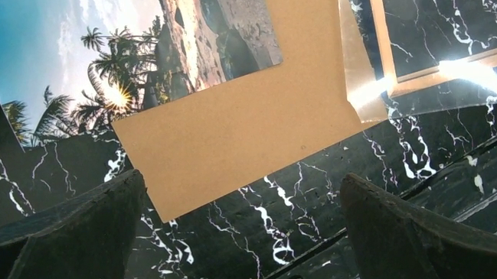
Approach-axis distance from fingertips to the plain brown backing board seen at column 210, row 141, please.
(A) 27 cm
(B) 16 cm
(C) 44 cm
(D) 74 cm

(B) 16 cm

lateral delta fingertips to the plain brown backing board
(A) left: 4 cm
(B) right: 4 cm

(A) left: 4 cm

